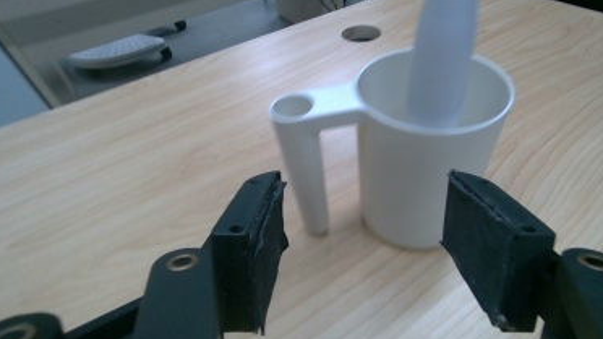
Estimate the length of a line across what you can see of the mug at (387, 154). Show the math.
Real size ≈ 10.9 cm
Edges: (382, 236), (395, 52)
Size in the image = √((395 − 382)² + (236 − 52)²) = 184 px
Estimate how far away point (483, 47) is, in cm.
39.0
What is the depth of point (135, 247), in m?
0.237
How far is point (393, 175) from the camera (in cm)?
17.9
